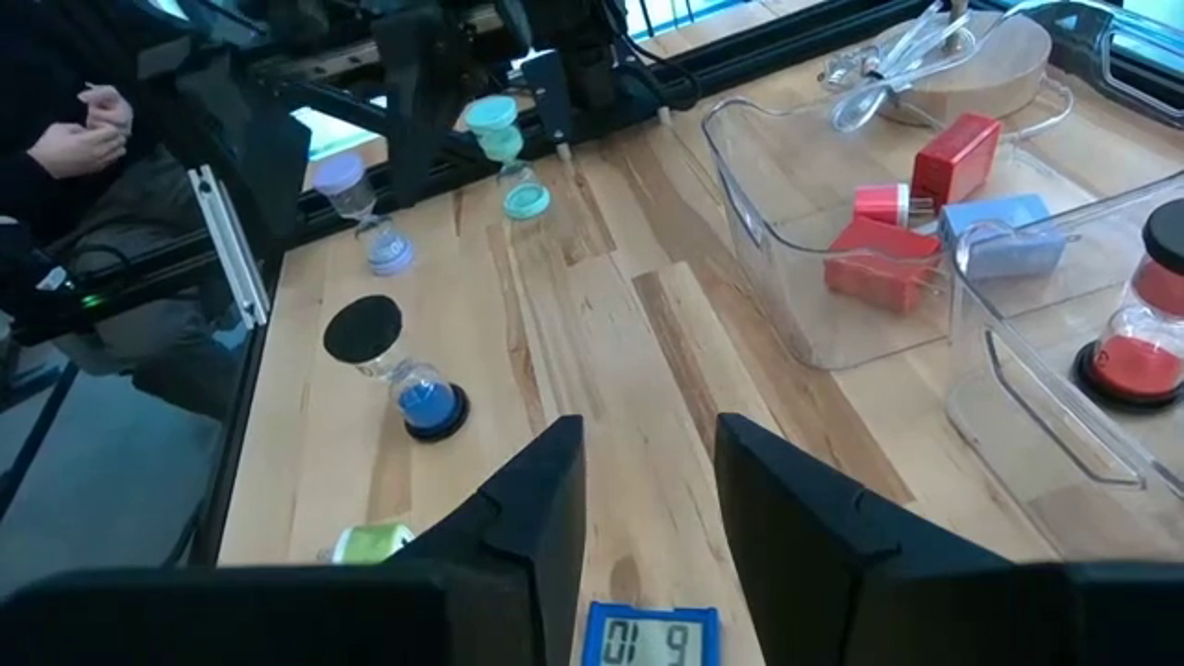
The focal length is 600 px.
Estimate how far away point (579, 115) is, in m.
0.603
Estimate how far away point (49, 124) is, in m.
1.146
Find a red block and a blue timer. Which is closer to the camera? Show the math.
Red block: at (874, 278), depth ≈ 37.0 cm
Blue timer: at (635, 637), depth ≈ 27.8 cm
Depths: 27.8 < 37.0
Closer: blue timer
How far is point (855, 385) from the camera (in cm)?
35.1
